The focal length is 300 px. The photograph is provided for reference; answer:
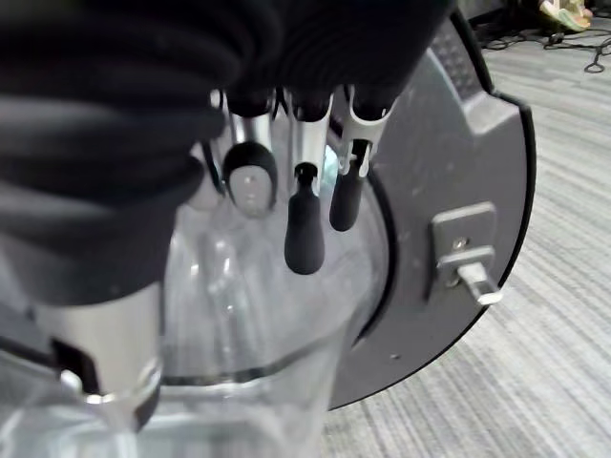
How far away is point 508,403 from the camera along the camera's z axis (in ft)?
1.34

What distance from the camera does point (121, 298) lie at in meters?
0.07

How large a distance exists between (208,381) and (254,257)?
0.12 m

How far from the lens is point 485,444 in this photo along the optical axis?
1.259 ft

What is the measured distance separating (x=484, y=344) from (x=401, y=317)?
12.12 inches

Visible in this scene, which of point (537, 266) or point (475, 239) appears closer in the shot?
point (475, 239)

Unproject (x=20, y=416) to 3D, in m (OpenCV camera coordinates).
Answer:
(-0.228, 0.140, 0.242)

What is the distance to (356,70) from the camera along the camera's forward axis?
0.08 m

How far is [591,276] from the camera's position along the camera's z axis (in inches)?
20.06

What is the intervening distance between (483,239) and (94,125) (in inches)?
9.31

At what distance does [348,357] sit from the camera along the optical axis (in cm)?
27.1

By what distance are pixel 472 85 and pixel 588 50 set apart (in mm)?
1619

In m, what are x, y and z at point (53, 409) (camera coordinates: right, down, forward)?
(-0.203, 0.136, 0.247)

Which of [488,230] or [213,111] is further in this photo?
[488,230]

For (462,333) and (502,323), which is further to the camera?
(502,323)

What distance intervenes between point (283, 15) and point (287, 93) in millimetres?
74

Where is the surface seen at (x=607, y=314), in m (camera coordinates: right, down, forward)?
(0.477, 0.105, 0.457)

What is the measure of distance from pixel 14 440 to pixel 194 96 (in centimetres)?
33.4

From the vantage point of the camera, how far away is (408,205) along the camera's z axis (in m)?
0.21

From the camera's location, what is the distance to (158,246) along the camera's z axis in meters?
0.07

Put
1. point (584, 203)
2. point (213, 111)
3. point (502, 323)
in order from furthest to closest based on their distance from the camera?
point (584, 203)
point (502, 323)
point (213, 111)

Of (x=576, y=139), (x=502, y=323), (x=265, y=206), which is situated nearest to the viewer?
(x=265, y=206)

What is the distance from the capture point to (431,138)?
18.8cm
